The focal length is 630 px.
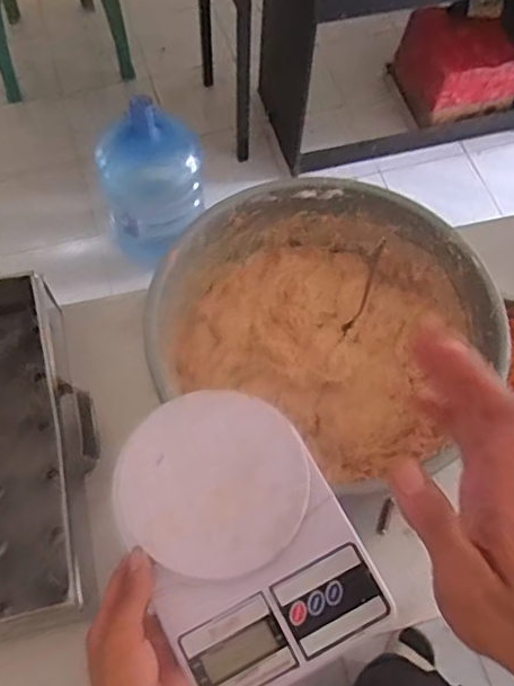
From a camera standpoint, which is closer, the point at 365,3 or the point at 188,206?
the point at 365,3

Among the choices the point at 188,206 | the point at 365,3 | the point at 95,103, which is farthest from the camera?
the point at 95,103

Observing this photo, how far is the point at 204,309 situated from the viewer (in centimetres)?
76.2

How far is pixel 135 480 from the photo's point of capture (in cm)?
46.0

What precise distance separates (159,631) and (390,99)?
6.926 feet

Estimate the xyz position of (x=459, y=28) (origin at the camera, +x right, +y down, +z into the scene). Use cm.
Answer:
(58.3, -90.2, 190.5)

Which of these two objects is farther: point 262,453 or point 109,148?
point 109,148

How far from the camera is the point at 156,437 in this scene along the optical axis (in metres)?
0.467

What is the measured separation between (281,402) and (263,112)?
1.500 metres

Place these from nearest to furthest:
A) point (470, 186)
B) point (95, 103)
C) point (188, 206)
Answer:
1. point (188, 206)
2. point (470, 186)
3. point (95, 103)

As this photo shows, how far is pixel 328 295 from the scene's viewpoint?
0.775 m

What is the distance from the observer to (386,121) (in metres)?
2.214

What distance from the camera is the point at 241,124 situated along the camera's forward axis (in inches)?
75.20

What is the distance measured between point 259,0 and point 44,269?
0.977m

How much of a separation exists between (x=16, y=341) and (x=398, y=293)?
48.5 cm

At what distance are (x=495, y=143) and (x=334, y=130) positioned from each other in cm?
50.2

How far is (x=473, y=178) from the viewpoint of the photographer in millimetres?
1996

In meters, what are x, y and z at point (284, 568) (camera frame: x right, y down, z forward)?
(0.019, 0.161, 0.439)

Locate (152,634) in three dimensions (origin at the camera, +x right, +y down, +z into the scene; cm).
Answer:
(-7.3, 20.4, 42.5)

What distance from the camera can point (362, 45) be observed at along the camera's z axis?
211.7 centimetres

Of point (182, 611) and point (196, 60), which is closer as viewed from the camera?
point (182, 611)

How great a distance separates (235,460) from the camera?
1.484ft

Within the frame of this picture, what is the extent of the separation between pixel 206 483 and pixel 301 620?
115mm
